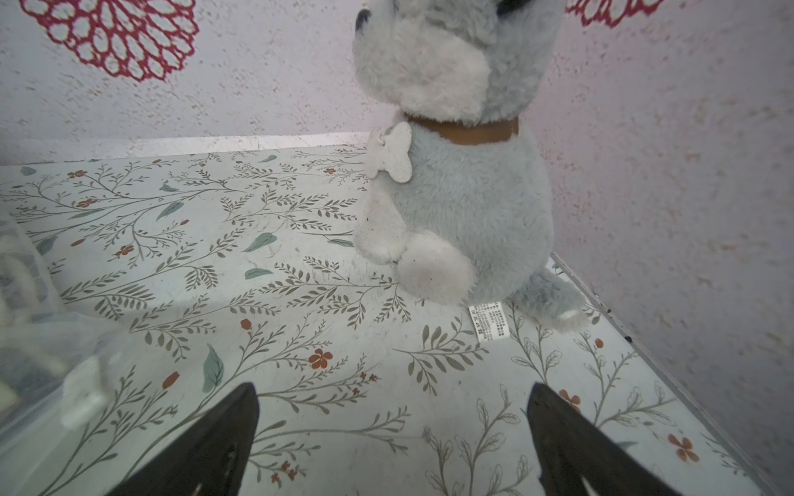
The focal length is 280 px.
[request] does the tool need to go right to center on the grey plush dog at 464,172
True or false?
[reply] true
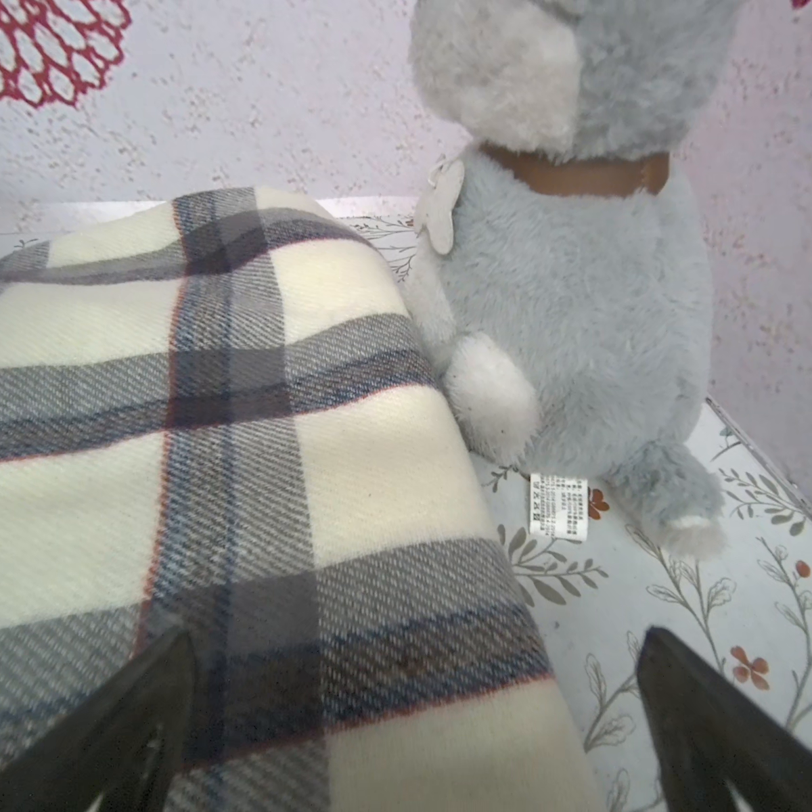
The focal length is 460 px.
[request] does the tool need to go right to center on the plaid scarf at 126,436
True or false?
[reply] false
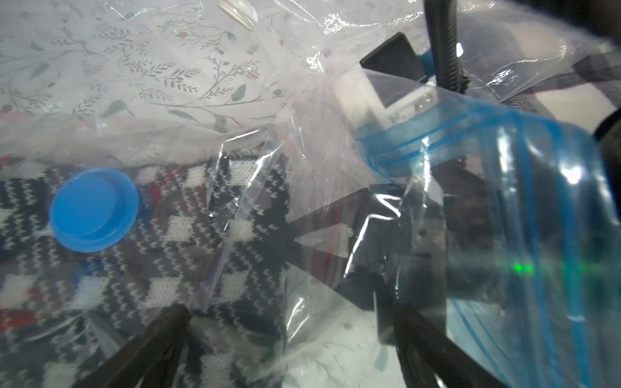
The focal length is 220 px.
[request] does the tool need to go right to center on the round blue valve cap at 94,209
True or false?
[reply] false
